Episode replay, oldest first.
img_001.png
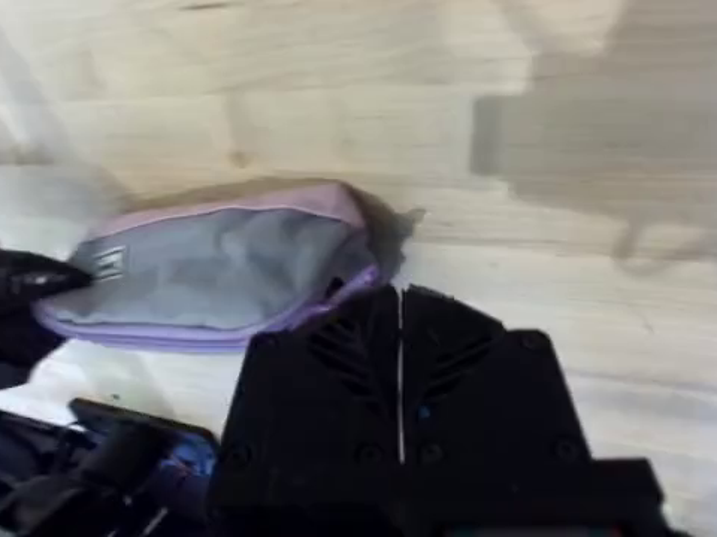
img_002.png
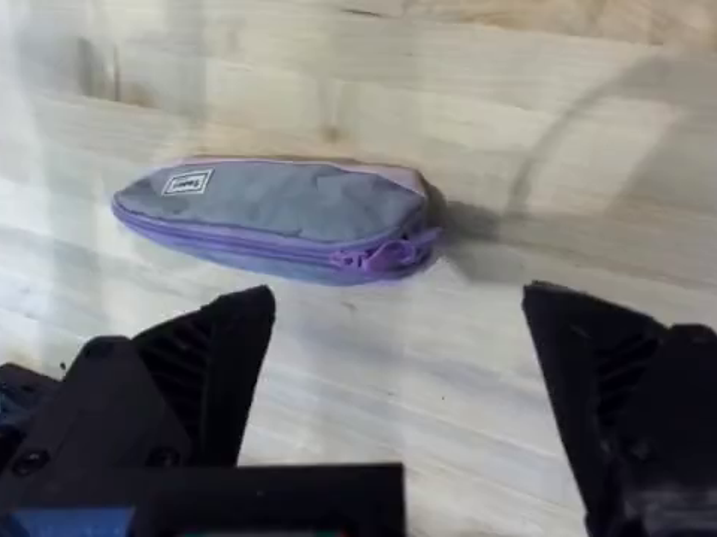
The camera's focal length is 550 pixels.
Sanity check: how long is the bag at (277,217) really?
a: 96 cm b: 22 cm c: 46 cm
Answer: b
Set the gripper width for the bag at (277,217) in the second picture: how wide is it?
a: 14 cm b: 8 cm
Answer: b
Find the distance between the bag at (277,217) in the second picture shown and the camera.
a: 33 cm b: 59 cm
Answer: a
